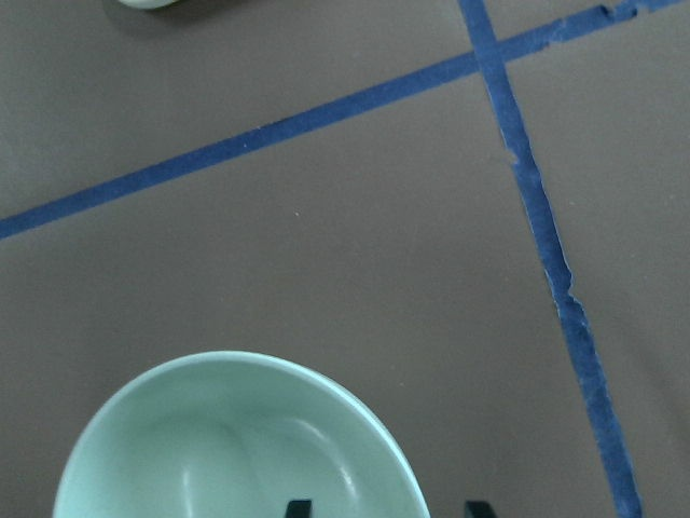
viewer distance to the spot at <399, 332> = 0.211 m.
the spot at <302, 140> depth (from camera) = 0.227 m.
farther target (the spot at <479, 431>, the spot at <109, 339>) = The spot at <109, 339>.
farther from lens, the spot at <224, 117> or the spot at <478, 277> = The spot at <224, 117>.
